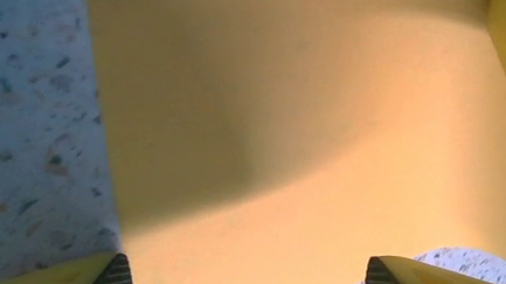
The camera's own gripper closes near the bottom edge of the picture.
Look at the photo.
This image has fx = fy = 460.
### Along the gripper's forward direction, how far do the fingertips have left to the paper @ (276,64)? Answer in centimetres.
2.4 cm or so.

